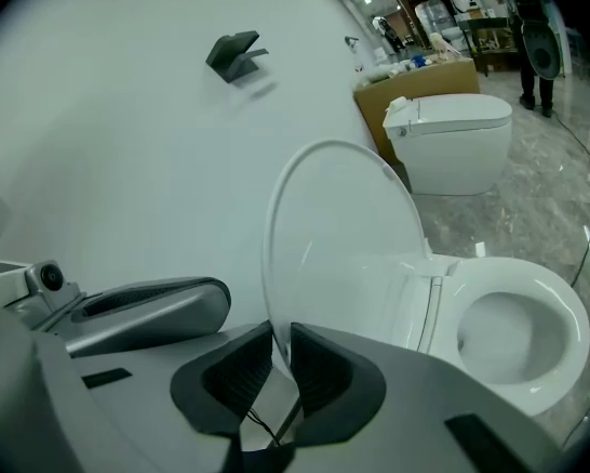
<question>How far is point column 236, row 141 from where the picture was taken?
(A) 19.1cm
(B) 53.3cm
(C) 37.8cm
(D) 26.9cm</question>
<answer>C</answer>
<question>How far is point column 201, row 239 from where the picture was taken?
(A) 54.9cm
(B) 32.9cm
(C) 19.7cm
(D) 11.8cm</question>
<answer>B</answer>
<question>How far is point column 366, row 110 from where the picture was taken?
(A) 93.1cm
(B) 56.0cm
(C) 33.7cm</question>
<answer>A</answer>
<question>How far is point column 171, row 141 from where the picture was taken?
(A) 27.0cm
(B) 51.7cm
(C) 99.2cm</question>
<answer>A</answer>
